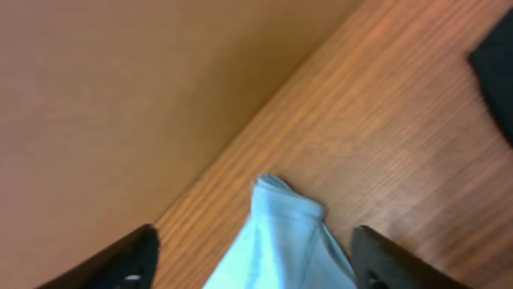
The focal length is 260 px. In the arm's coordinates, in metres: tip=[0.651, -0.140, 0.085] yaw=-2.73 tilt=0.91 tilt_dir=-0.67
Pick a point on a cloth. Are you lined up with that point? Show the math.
Cloth: at (285, 254)
Where the gripper would land if it went straight down: (324, 238)
Error right in the picture ≈ -0.024 m
Error up in the picture ≈ -0.009 m
Picture right, in the arm's axes = (cos(yaw), sin(yaw)) = (cos(-2.73), sin(-2.73)) = (-0.916, -0.400)
Picture up, in the arm's axes = (-sin(yaw), cos(yaw)) = (0.400, -0.916)
Move = error right × picture right + error up × picture up = -0.024 × (-0.916, -0.400) + (-0.009) × (0.400, -0.916) = (0.018, 0.018) m
Goal = tip + move = (0.651, -0.140) + (0.018, 0.018) = (0.669, -0.122) m
Distance to move = √(0.018² + 0.018²) = 0.025 m
Lined up (within 0.02 m)? 0.025 ≥ 0.02, so no
